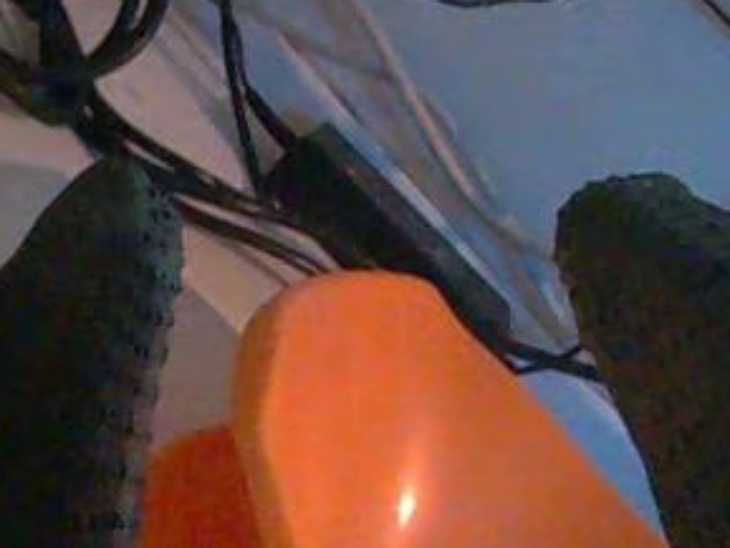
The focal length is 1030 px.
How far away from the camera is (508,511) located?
0.301 metres

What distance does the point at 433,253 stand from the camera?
492 millimetres

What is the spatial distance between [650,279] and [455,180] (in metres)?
0.428

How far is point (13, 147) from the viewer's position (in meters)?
0.319

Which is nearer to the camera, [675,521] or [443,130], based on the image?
[675,521]

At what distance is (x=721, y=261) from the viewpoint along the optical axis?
8.2 centimetres

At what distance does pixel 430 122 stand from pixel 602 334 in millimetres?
421

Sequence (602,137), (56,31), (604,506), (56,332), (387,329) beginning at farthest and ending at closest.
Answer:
(602,137), (56,31), (604,506), (387,329), (56,332)

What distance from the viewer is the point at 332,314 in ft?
0.796

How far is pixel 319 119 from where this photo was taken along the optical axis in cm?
52.5

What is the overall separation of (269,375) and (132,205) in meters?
0.100

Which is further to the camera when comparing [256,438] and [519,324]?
[519,324]

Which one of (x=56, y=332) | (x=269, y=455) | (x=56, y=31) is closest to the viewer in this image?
(x=56, y=332)

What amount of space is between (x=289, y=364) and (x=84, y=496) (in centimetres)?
13.4

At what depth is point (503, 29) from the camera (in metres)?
0.502

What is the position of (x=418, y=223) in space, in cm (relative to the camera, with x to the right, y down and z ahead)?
(2.5, -2.5, 50.4)

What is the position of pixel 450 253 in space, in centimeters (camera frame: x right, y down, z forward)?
(4.1, -1.1, 51.3)

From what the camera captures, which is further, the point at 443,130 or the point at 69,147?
the point at 443,130

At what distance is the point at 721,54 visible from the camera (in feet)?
1.561

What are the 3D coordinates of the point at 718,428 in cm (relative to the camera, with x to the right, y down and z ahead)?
(2.6, 1.1, 7.8)

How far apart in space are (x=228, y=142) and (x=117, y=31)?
127 millimetres

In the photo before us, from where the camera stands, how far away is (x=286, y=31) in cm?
53.1
